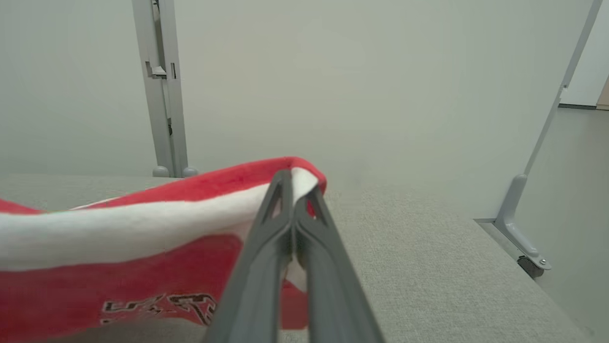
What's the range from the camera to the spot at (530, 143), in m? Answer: Somewhere near 0.870 m.
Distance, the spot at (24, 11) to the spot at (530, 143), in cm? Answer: They're about 127.4 cm apart.
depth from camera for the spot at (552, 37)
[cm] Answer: 73.7 cm, roughly.
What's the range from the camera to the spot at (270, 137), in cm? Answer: Its depth is about 75.9 cm.
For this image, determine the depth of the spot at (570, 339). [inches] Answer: Roughly 11.6 in from the viewpoint.
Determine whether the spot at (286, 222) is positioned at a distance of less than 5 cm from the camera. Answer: no
